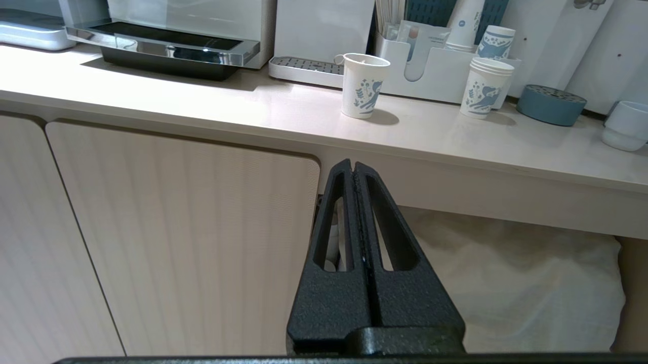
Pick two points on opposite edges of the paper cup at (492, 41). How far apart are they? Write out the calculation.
Real size: about 5.6 cm
Endpoints: (481, 38), (510, 47)
Apparent size = sqrt((510 - 481)^2 + (47 - 38)^2) = 30 px
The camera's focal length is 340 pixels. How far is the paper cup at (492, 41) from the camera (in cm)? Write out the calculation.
Depth = focal length * real size / apparent size = 340 * 5.6 / 30 = 63.5 cm
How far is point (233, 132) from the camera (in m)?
0.48
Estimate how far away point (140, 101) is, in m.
0.49
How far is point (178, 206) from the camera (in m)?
0.55
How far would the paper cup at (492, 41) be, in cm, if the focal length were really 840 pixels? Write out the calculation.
Depth = focal length * real size / apparent size = 840 * 5.6 / 30 = 156.8 cm
